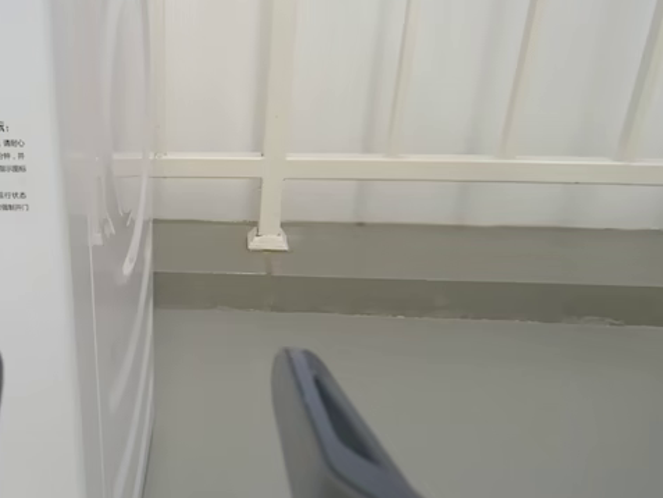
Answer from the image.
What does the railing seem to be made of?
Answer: It seems to be made of white-painted metal.
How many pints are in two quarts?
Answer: Four pints
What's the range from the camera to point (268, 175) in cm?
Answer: approx. 115.3cm
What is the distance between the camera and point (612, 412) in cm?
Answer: approx. 99.8cm
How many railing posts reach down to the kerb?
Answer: One
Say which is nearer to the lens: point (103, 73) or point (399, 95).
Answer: point (103, 73)
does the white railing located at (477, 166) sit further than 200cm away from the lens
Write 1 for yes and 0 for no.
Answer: 0
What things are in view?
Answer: White railing, grey kerb, grey floor, white appliance, dark gripper finger
